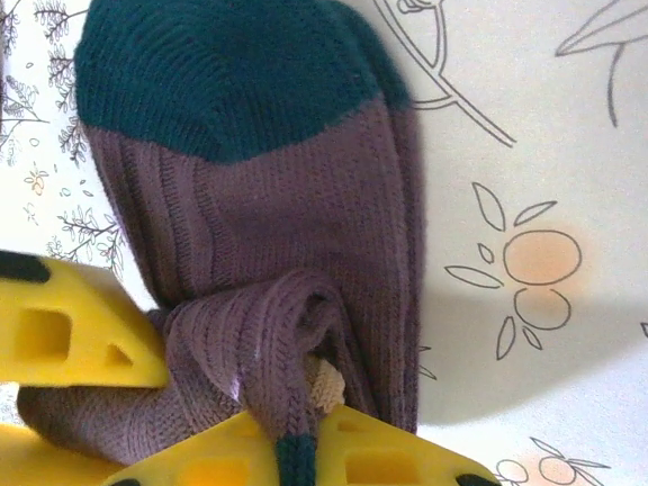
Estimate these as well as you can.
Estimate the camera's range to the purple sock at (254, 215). 10.4cm.
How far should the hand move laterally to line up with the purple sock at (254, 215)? Left by 1.0cm.
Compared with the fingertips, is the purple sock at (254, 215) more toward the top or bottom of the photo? Top.
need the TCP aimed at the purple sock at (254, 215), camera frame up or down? Up.
